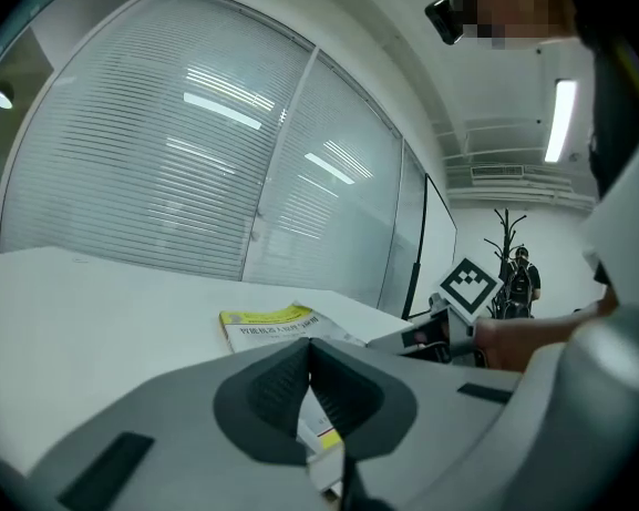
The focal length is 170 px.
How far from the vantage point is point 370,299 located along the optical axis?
1.199 m

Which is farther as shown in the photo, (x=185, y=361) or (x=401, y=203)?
(x=401, y=203)

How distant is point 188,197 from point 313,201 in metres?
0.529

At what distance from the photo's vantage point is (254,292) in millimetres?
513

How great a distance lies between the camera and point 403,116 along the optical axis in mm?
1327

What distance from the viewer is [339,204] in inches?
34.80

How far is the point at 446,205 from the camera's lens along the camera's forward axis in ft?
8.004

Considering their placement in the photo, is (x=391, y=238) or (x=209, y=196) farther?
(x=391, y=238)

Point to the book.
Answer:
(274, 324)

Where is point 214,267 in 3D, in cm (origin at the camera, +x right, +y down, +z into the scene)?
(-37.9, 4.5, 53.6)

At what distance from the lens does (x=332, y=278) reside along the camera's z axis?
91.7 cm

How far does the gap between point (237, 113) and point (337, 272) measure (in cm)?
89.3

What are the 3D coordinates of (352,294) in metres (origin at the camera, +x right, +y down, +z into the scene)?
(0.214, 0.248, 1.051)

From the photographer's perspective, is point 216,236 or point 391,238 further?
point 391,238

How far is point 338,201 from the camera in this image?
0.878 meters

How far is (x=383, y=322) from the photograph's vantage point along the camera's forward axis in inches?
20.57

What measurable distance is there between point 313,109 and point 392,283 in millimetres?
1375

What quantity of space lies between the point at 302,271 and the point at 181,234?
0.527 m
